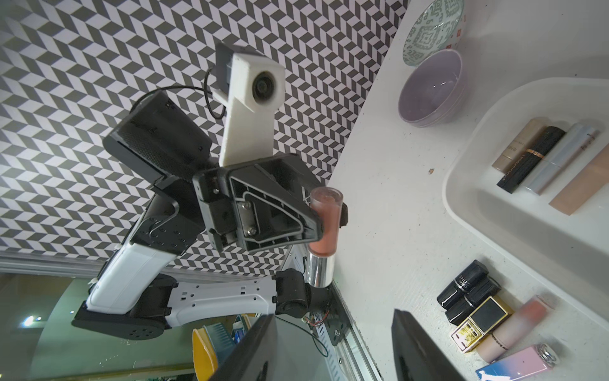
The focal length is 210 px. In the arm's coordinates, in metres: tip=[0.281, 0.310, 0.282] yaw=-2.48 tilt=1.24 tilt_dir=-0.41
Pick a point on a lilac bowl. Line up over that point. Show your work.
Lilac bowl: pixel (432, 92)
Going straight down, the gripper lands at: (521, 325)
Offset right in the image ≈ 0.000 m
Offset up in the image ≈ 0.355 m
Image right, in the arm's axes = (cos(yaw), sin(yaw)) = (cos(-2.48), sin(-2.48)) = (-0.789, -0.614)
Image up, in the arm's axes = (-sin(yaw), cos(yaw)) = (0.614, -0.789)
Move = offset right × image right + offset up × image up = 0.000 × (-0.789, -0.614) + 0.355 × (0.614, -0.789) = (0.218, -0.280) m
Goal = tip + move = (0.281, 0.310) + (0.218, -0.280) = (0.499, 0.030) m
Distance to move = √(0.218² + (-0.280)²) = 0.355 m
Lined up before moving (within 0.02 m)? 0.355 ≥ 0.02, so no
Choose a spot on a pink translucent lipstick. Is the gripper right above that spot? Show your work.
Pink translucent lipstick: pixel (325, 224)
Going straight down, the gripper lands at: (521, 325)
Offset right in the image ≈ -0.021 m
Offset up in the image ≈ 0.054 m
Image right, in the arm's axes = (cos(yaw), sin(yaw)) = (cos(-2.48), sin(-2.48)) = (-0.789, -0.614)
Image up, in the arm's axes = (-sin(yaw), cos(yaw)) = (0.614, -0.789)
Move = offset right × image right + offset up × image up = -0.021 × (-0.789, -0.614) + 0.054 × (0.614, -0.789) = (0.050, -0.030) m
Goal = tip + move = (0.281, 0.310) + (0.050, -0.030) = (0.331, 0.280) m
Distance to move = √(0.050² + (-0.030)²) = 0.058 m
Lined up (within 0.02 m)? 0.058 ≥ 0.02, so no
